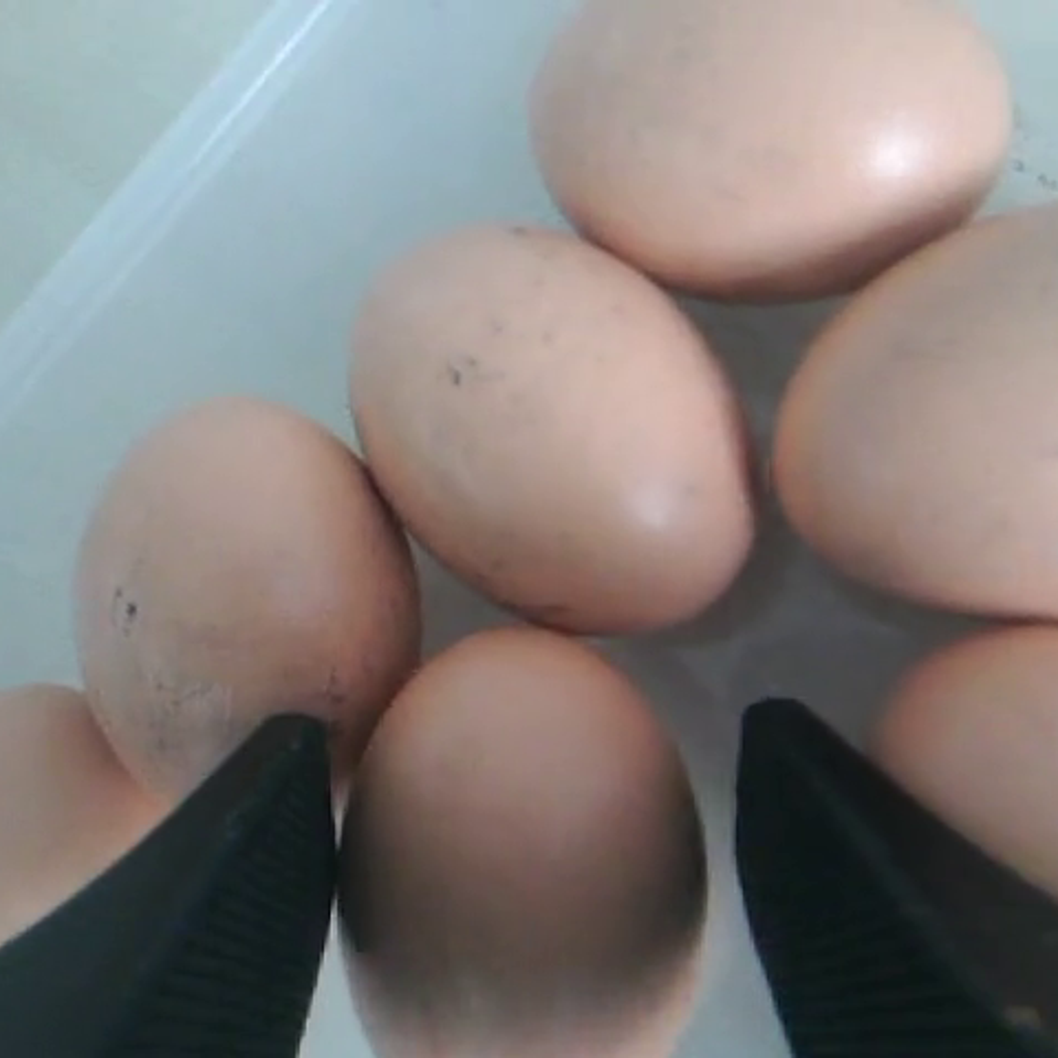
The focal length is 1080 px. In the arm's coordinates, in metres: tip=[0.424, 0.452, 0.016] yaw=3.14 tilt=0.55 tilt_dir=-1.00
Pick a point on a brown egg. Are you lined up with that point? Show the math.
Brown egg: pixel (245, 571)
Where the gripper would land: (533, 792)
Gap right in the picture ≈ -0.032 m
Gap up in the picture ≈ 0.024 m
Picture right, in the arm's axes = (cos(yaw), sin(yaw)) = (cos(3.14), sin(3.14)) = (-1.000, 0.002)
Picture up, in the arm's axes = (-sin(yaw), cos(yaw)) = (-0.002, -1.000)
Move = gap right · picture right + gap up · picture up = -0.032 · (-1.000, 0.002) + 0.024 · (-0.002, -1.000) = (0.032, -0.024) m
New position = tip + move = (0.424, 0.452) + (0.032, -0.024) = (0.456, 0.428) m
Length of the move = √(0.032² + (-0.024)²) = 0.040 m
Lined up (within 0.02 m)? 0.040 ≥ 0.02, so no
